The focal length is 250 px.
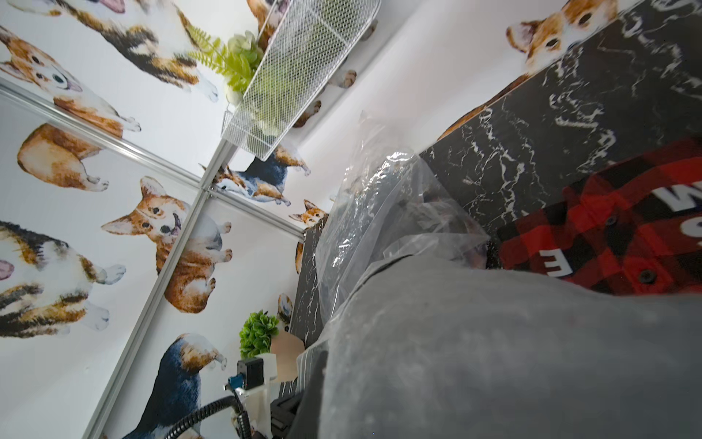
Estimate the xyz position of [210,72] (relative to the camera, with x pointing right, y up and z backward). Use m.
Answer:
(-0.305, 0.330, -0.578)

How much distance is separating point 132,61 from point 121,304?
57.2cm

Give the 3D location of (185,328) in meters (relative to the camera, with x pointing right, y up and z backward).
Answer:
(-0.461, -0.293, -0.731)

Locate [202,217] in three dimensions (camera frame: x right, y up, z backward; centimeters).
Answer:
(-48.8, 1.6, -86.5)

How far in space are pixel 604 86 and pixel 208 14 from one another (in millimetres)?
703

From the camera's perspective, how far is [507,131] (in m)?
0.479

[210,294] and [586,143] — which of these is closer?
[586,143]

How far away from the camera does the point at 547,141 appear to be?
1.359 feet

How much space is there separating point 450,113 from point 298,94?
38.0 cm

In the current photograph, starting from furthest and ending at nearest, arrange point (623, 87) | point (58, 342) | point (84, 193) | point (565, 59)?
point (84, 193) → point (58, 342) → point (565, 59) → point (623, 87)

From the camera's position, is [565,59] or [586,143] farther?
[565,59]

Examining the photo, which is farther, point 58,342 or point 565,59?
point 58,342

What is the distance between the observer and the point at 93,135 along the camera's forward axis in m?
0.733

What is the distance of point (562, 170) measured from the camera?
0.380 m

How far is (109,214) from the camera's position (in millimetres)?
708

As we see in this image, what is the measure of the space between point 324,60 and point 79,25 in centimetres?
54.9

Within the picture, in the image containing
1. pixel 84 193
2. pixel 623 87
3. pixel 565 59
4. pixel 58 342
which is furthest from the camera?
pixel 84 193

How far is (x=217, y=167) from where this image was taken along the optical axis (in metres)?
0.792

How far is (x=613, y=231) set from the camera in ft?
0.915

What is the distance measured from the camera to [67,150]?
69.5 centimetres

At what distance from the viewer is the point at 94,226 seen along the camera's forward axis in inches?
26.72

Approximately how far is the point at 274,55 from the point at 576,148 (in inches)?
19.64

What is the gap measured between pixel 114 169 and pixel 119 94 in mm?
224
